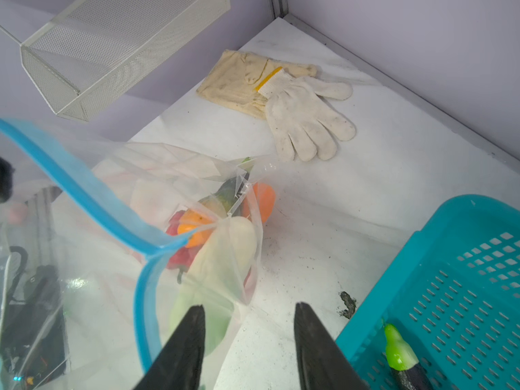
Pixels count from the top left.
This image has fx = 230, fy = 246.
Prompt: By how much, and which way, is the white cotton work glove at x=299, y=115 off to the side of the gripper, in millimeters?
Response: 102 to the right

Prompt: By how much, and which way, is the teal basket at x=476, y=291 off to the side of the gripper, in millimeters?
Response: 269 to the right

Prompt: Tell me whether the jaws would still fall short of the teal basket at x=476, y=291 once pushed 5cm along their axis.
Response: Yes.

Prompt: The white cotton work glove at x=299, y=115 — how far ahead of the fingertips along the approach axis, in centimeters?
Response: 36.7

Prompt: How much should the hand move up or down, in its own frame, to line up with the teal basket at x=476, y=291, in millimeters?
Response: 136 down

